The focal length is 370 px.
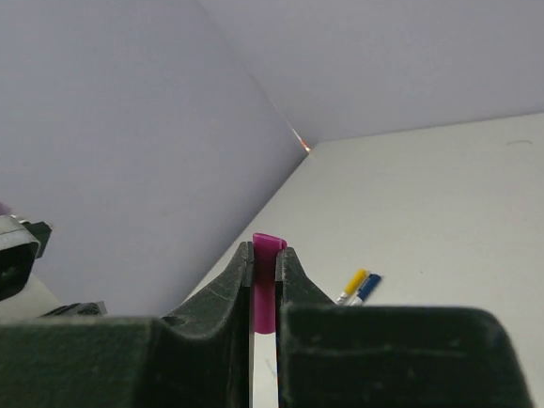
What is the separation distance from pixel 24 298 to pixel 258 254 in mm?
153

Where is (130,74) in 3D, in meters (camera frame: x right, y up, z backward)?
(-0.283, 0.258, -0.748)

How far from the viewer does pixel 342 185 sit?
731mm

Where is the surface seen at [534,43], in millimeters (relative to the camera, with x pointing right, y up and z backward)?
(346, 212, -473)

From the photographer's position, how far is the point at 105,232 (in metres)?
0.736

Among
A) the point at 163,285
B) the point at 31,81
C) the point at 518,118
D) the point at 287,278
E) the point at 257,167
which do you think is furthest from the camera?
the point at 257,167

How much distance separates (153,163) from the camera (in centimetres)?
78.3

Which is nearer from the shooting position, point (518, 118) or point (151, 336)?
point (151, 336)

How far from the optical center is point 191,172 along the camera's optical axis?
83.0 centimetres

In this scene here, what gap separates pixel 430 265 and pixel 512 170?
17.9 cm

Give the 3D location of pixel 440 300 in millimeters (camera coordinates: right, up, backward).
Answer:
(194, -111, -416)

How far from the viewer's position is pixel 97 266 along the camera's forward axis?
0.730 meters

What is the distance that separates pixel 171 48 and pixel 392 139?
19.74 inches

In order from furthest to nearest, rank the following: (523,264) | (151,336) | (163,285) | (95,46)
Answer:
1. (163,285)
2. (95,46)
3. (523,264)
4. (151,336)

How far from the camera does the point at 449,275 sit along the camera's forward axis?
0.432 meters

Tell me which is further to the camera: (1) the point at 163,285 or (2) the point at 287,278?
(1) the point at 163,285

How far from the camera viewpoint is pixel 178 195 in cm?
81.7

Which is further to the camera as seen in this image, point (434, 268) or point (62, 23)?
point (62, 23)

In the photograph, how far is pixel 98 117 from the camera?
719 mm

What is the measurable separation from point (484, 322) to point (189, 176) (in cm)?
82.4

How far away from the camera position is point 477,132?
23.29 inches

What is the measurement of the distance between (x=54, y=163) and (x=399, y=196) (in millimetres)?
614

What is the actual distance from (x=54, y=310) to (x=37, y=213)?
53.7 cm
